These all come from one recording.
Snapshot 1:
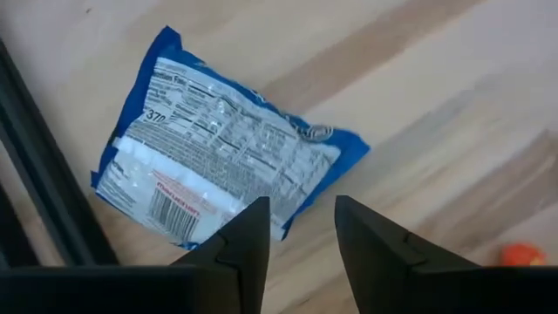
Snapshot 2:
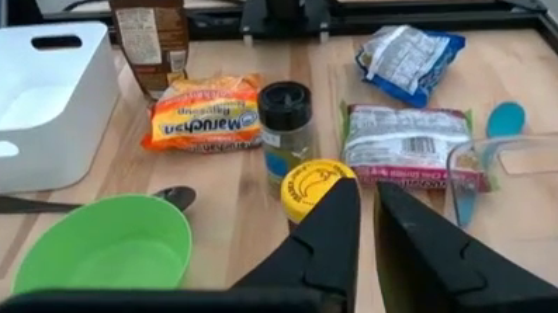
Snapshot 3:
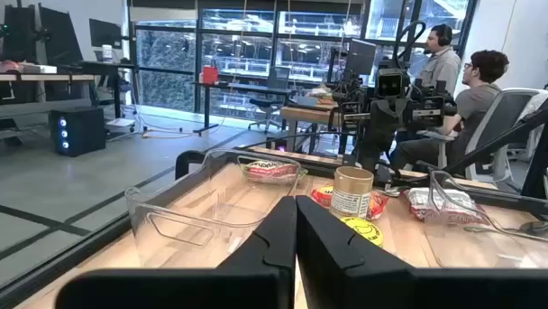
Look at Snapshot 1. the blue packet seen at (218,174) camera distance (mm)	139
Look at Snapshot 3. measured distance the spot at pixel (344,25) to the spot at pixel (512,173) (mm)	3905
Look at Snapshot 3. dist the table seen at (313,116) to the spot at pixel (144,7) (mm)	4376
